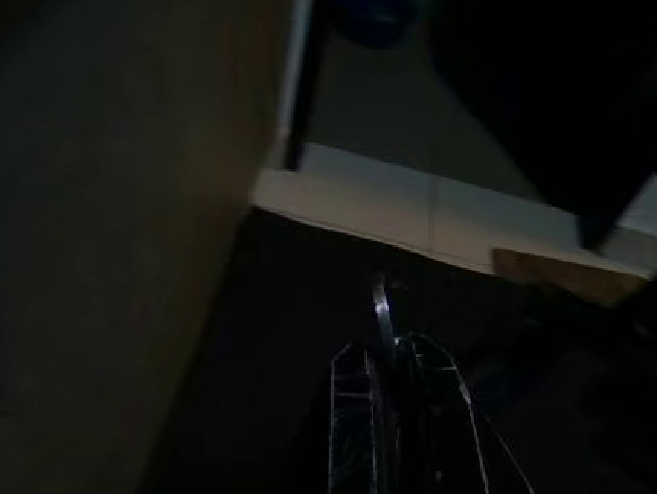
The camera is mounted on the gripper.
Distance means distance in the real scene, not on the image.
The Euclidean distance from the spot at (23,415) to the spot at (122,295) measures 15.8cm.
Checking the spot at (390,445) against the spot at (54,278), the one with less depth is the spot at (390,445).
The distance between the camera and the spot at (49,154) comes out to 31.2cm.
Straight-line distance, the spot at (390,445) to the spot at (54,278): 32.0cm.
